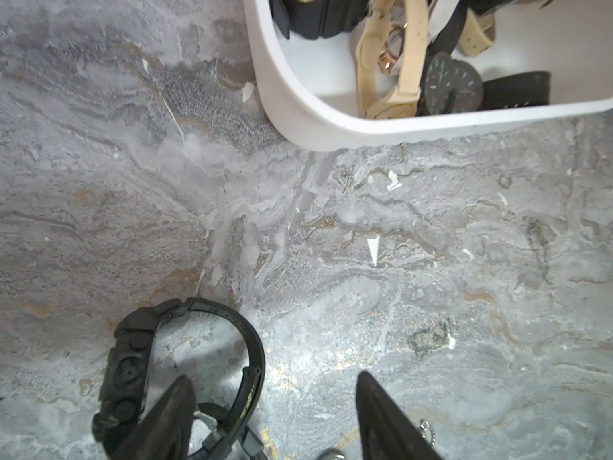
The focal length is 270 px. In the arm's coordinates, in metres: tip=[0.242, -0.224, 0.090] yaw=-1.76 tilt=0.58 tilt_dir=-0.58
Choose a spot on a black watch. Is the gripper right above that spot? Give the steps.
Black watch: pixel (130, 362)
Spot straight below the gripper: (251, 338)
Gap right in the picture ≈ -0.054 m
Gap up in the picture ≈ 0.002 m
Picture right, in the arm's axes = (cos(yaw), sin(yaw)) = (cos(-1.76), sin(-1.76)) = (-0.188, -0.982)
Picture up, in the arm's axes = (-sin(yaw), cos(yaw)) = (0.982, -0.188)
Move = gap right × picture right + gap up × picture up = -0.054 × (-0.188, -0.982) + 0.002 × (0.982, -0.188) = (0.012, 0.053) m
Target = tip + move = (0.242, -0.224) + (0.012, 0.053) = (0.254, -0.171) m
Distance to move = √(0.012² + 0.053²) = 0.054 m
Lined up (within 0.02 m)? 0.054 ≥ 0.02, so no
